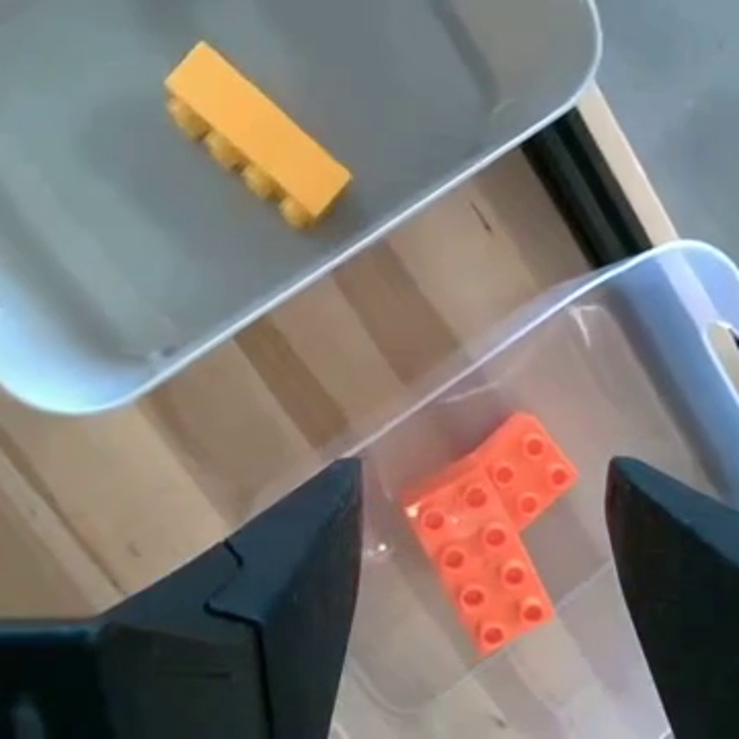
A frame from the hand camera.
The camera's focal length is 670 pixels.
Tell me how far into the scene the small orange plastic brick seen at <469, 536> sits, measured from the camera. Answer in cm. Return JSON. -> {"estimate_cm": 23}
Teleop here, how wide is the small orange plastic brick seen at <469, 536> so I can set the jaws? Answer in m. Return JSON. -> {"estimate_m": 0.03}
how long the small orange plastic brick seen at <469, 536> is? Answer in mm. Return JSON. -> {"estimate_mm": 64}
